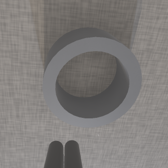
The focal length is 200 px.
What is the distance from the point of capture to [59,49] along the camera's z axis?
0.605ft

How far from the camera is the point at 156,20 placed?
231 mm

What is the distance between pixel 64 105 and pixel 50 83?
0.119 ft

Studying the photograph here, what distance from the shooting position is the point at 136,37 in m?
0.24

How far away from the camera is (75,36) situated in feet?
0.64

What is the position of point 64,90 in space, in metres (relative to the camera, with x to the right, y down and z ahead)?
(-0.025, 0.008, 0.253)

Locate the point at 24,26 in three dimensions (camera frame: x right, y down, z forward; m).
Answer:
(-0.065, -0.062, 0.214)

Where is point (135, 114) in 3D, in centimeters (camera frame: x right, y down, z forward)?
(7.2, 4.3, 28.4)

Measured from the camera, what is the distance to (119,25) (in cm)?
22.8

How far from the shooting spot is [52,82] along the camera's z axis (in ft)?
0.64

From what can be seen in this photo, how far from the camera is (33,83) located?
0.799 ft

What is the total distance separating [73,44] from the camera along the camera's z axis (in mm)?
181

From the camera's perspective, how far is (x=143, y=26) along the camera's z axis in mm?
232
